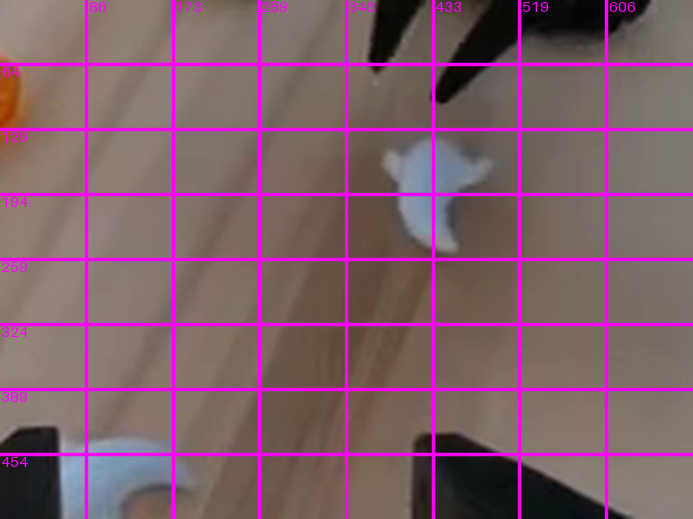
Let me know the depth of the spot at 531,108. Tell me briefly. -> The spot at 531,108 sits about 31.2 cm away.
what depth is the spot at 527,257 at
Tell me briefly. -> Looks like 28.3 cm.
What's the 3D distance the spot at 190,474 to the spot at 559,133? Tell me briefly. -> Estimated: 13.7 cm.
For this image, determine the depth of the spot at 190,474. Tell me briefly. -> 23.4 cm or so.
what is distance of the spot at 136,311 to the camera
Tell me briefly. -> Approximately 25.5 cm.
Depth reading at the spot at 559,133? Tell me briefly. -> About 30.9 cm.
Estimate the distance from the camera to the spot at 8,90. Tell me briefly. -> It's roughly 27.7 cm from the lens.
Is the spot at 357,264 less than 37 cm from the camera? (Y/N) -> Y.
